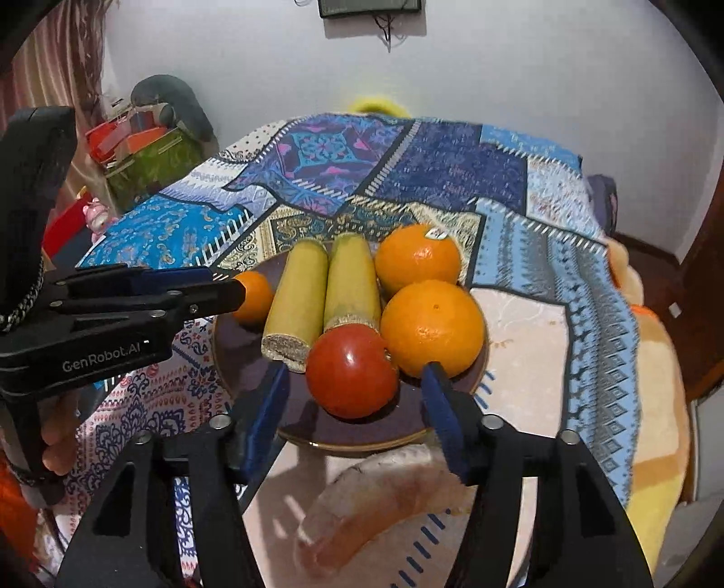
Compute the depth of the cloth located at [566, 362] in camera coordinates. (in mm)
Around 159 millimetres.
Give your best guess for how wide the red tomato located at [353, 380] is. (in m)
About 0.044 metres.
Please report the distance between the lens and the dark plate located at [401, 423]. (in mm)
138 millimetres, roughly.
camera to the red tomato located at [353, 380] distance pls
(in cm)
The red tomato located at [353, 380] sits about 12.6 centimetres away.
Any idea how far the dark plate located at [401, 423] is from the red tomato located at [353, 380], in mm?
Just about 40 millimetres.
